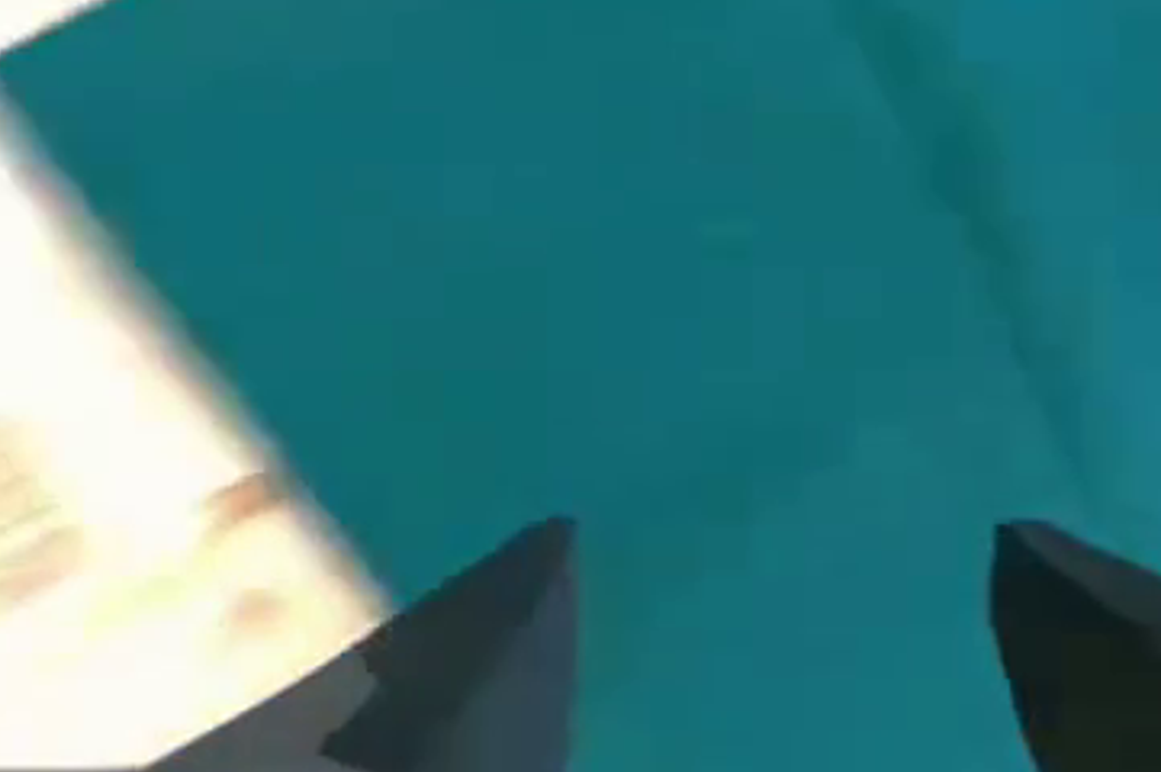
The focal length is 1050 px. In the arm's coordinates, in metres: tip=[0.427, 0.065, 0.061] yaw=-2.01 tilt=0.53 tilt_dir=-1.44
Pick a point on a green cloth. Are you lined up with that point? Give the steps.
Green cloth: pixel (718, 172)
Spot straight below the gripper: (602, 493)
Offset right in the picture ≈ 0.019 m
Offset up in the picture ≈ 0.051 m
Picture right, in the arm's axes = (cos(yaw), sin(yaw)) = (cos(-2.01), sin(-2.01)) = (-0.425, -0.905)
Picture up, in the arm's axes = (-sin(yaw), cos(yaw)) = (0.905, -0.425)
Move = offset right · picture right + offset up · picture up = 0.019 · (-0.425, -0.905) + 0.051 · (0.905, -0.425) = (0.038, -0.039) m
New position = tip + move = (0.427, 0.065) + (0.038, -0.039) = (0.465, 0.026) m
Length of the move = √(0.038² + (-0.039)²) = 0.054 m
Lined up (within 0.02 m)? 0.054 ≥ 0.02, so no
